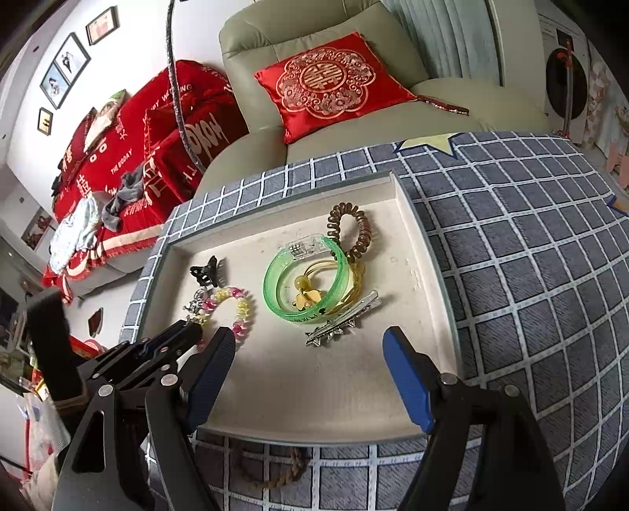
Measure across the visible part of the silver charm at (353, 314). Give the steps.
Physical size ≈ 6.5 cm
Opposite edges: (307, 345), (379, 298)
Size in the image = √((379 - 307)² + (345 - 298)²) = 86 px
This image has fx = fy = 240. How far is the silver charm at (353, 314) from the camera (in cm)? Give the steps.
Distance = focal length × physical size / size in the image = 240 × 6.5 / 86 = 18.1 cm
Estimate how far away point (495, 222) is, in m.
0.17
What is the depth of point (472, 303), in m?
0.15
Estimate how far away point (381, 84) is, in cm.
53.2
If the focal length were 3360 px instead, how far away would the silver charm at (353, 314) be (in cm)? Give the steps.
Distance = focal length × physical size / size in the image = 3360 × 6.5 / 86 = 254.0 cm
